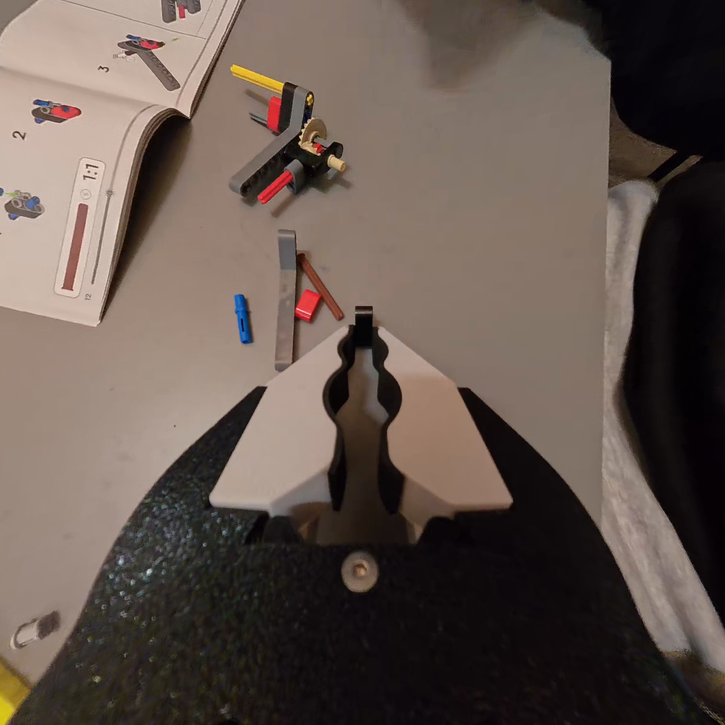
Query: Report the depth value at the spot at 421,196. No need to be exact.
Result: I'd estimate 0.18 m.
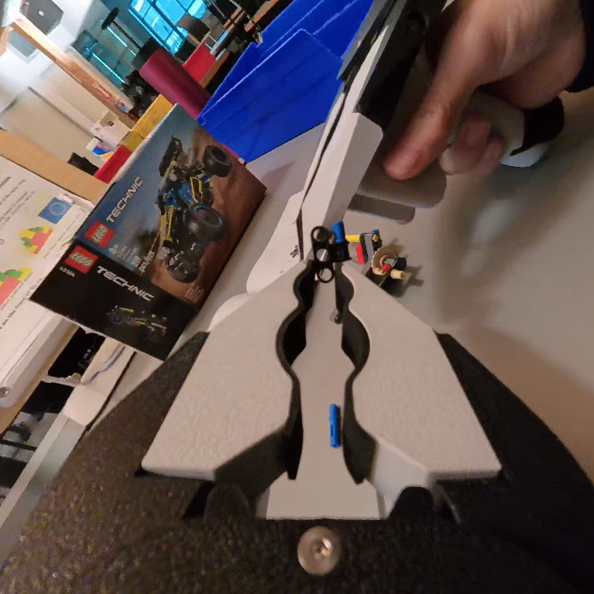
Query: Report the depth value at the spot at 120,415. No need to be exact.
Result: I'd estimate 0.08 m.
